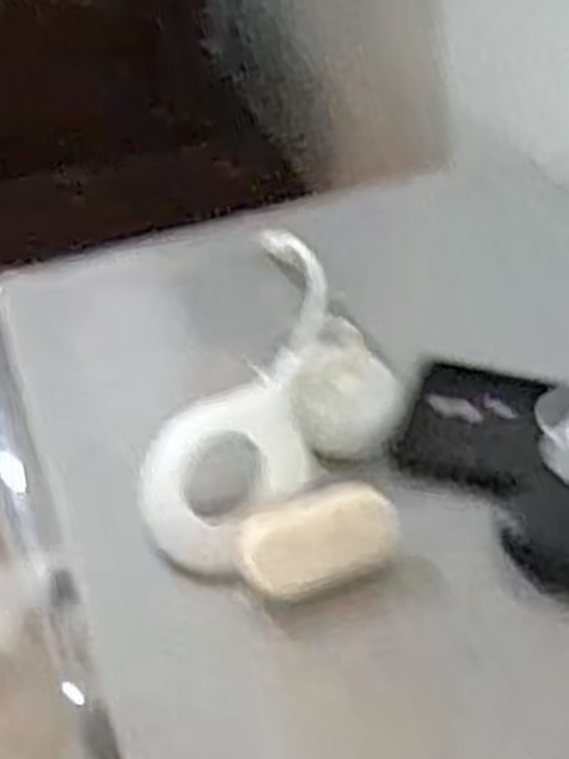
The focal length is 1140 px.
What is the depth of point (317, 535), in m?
0.527
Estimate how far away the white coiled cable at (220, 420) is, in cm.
61.2
